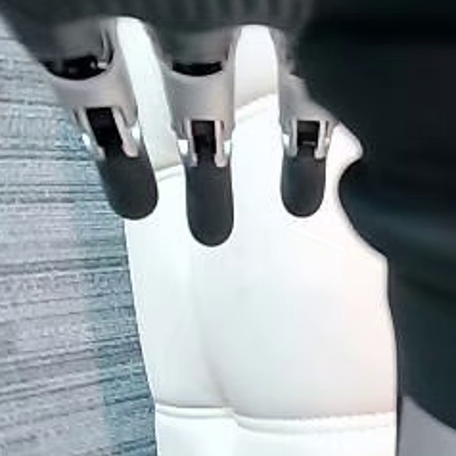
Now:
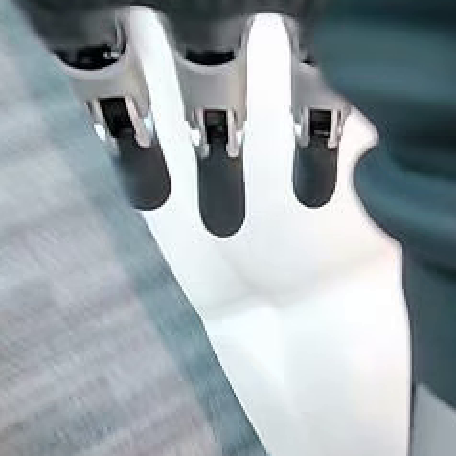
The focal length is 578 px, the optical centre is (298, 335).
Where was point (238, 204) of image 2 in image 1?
moved
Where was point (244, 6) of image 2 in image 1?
on the gripper
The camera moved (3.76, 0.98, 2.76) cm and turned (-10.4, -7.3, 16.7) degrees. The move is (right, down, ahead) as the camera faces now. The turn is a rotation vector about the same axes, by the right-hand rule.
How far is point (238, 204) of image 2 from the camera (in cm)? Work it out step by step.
In image 1: it moved, so can't triangulate
Estimated depth ≈ 18.3 cm
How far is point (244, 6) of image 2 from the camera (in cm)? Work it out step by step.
In image 1: it moves with the camera, so can't triangulate
Estimated depth ≈ 6.4 cm
